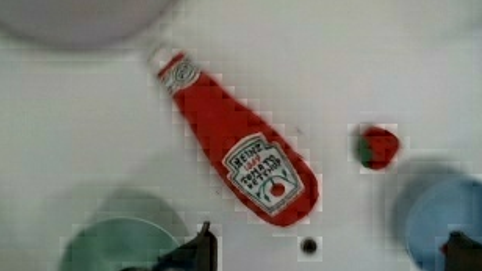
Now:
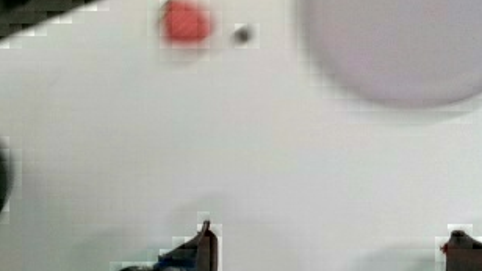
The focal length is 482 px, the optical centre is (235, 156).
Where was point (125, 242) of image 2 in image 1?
out of view
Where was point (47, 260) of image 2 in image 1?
out of view
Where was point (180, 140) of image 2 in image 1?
out of view
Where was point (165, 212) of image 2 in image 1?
out of view
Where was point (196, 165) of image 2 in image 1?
out of view
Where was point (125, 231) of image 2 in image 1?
out of view
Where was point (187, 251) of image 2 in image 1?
on the gripper
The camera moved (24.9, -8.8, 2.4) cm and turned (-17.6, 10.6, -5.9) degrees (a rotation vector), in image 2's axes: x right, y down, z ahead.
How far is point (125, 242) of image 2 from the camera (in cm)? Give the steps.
In image 1: out of view, so can't triangulate
Depth by eye ≈ 50.0 cm
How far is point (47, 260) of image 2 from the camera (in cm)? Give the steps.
In image 1: out of view, so can't triangulate
Depth by eye ≈ 49.1 cm
